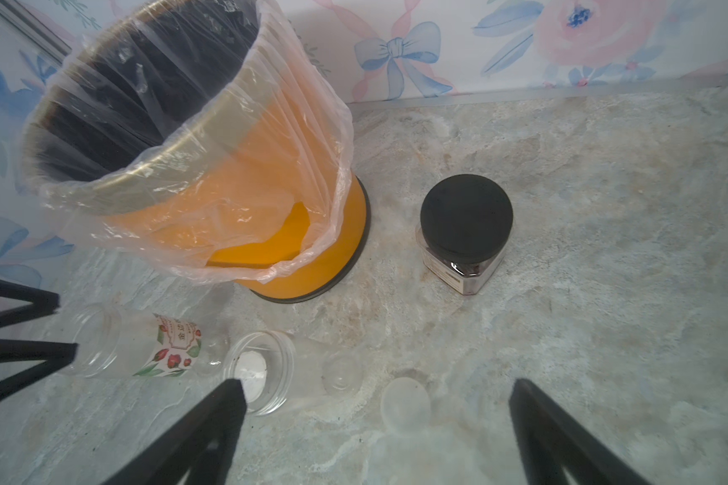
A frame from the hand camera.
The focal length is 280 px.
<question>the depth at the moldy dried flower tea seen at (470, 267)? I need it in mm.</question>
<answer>~272 mm</answer>
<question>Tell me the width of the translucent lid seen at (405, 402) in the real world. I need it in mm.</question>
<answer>~59 mm</answer>
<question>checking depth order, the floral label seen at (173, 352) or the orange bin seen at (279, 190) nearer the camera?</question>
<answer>the orange bin</answer>
